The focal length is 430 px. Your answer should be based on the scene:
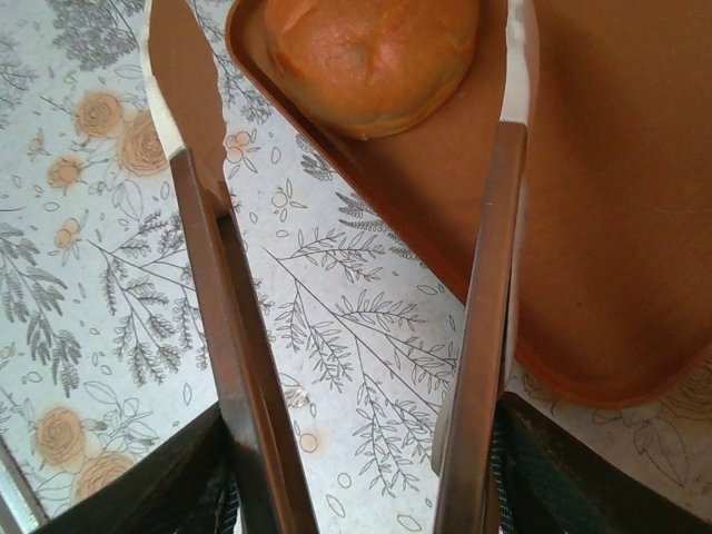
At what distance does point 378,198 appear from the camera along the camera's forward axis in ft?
0.663

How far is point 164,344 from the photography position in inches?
8.42

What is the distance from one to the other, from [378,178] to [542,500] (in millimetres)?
157

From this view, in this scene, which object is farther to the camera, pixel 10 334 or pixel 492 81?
pixel 10 334

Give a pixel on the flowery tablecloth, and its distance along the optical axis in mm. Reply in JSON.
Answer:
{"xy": [356, 356], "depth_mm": 196}

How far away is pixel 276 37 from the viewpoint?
0.605ft

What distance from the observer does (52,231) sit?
0.238 meters

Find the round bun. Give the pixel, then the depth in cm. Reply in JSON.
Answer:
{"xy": [373, 50], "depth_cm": 16.9}

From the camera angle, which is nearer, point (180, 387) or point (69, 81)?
point (180, 387)

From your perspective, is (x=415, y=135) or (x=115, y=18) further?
(x=115, y=18)

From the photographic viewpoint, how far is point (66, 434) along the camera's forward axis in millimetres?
216

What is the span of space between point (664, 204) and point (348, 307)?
0.463 ft

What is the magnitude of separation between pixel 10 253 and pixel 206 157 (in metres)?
0.204

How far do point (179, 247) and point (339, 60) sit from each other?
121 millimetres

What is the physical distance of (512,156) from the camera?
0.331ft

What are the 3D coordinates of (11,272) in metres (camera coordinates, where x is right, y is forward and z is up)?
(-0.193, 0.238, 0.000)

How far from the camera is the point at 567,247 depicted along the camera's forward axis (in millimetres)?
183

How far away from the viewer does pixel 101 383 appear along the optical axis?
0.217 m

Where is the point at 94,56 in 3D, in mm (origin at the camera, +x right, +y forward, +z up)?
(-156, 253, 127)
